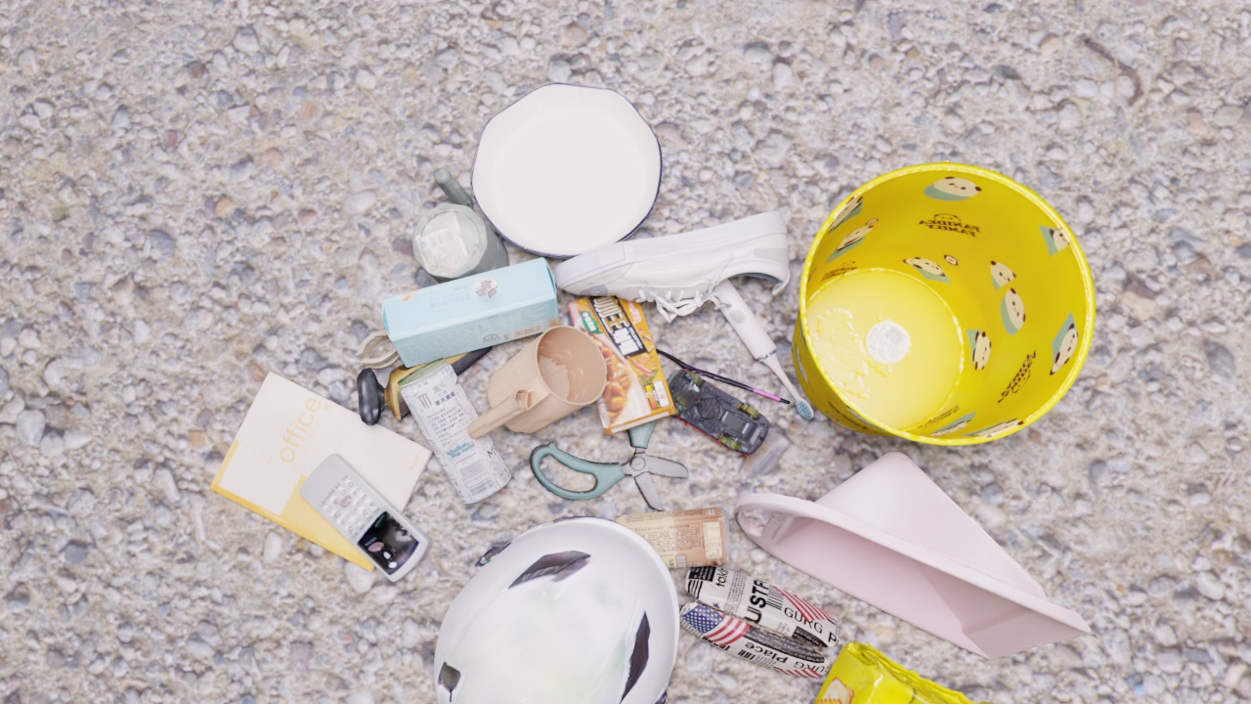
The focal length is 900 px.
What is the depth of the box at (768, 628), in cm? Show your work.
Edge pixels: (686, 582), (837, 642)
Actual size ≈ 16.3 cm
Size in pixels = √((837 - 686)² + (642 - 582)²) = 162 px
Depth = focal length · actual size / size in pixels = 900 · 16.3 / 162 = 90.6 cm
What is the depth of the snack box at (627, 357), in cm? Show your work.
Edge pixels: (602, 296), (641, 425)
Actual size ≈ 14.1 cm
Size in pixels = √((641 - 602)² + (425 - 296)²) = 135 px
Depth = focal length · actual size / size in pixels = 900 · 14.1 / 135 = 94.0 cm
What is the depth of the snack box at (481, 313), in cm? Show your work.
Edge pixels: (387, 335), (556, 292)
Actual size ≈ 17.9 cm
Size in pixels = √((556 - 387)² + (335 - 292)²) = 174 px
Depth = focal length · actual size / size in pixels = 900 · 17.9 / 174 = 92.6 cm
